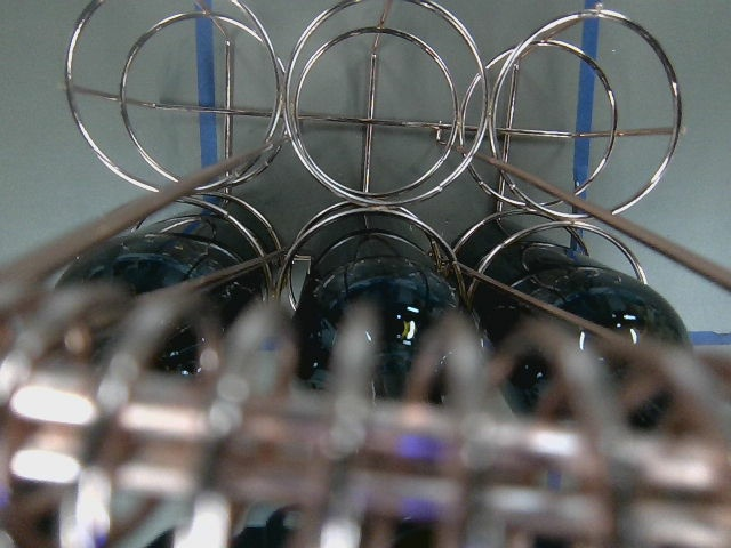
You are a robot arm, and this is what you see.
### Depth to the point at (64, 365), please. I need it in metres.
about 0.113 m

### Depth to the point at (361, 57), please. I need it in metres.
about 0.321 m

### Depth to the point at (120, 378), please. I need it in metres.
about 0.114 m

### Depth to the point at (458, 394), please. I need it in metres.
about 0.167 m

